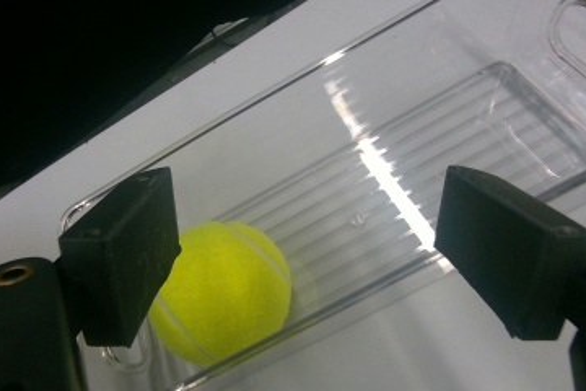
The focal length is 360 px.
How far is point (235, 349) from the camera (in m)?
0.15
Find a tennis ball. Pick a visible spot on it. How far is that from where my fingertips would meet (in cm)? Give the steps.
Where the fingertips would meet: at (310, 215), depth: about 11.2 cm
Tennis ball: at (222, 302), depth: about 15.0 cm
Forward = object depth - fingertip depth = 15.0 - 11.2 = 3.8 cm
Right of the fingertips: about -3.4 cm
Down from the fingertips: about 3.9 cm
Total distance = sqrt(forward^2 + right^2 + down^2) = sqrt(3.8^2 + (-3.4)^2 + 3.9^2) = 6.4 cm
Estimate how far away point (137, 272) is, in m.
0.08
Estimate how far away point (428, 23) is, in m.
0.24
